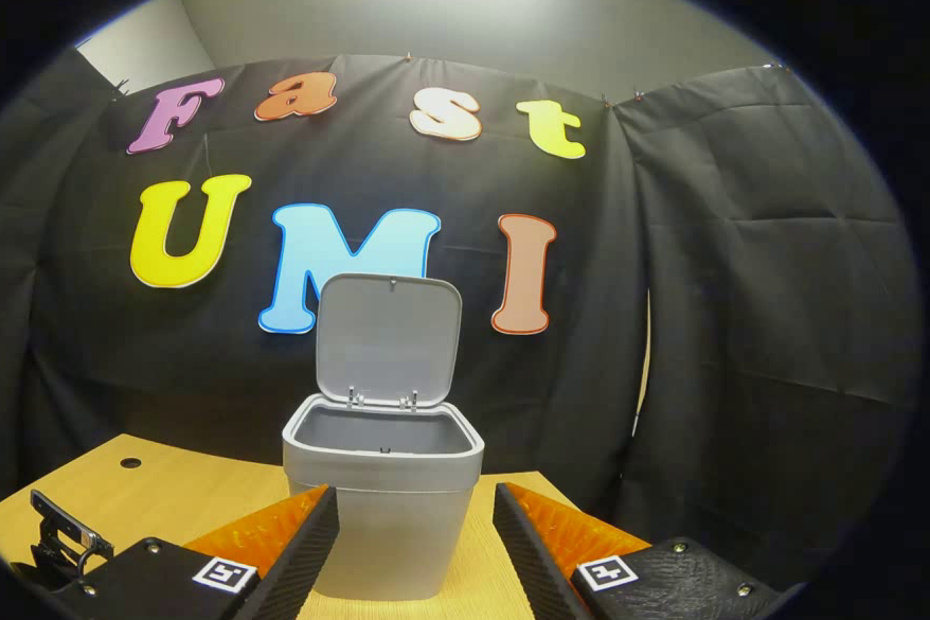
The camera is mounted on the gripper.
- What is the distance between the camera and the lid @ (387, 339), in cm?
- roughly 45.3 cm
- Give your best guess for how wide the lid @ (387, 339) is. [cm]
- roughly 19.4 cm
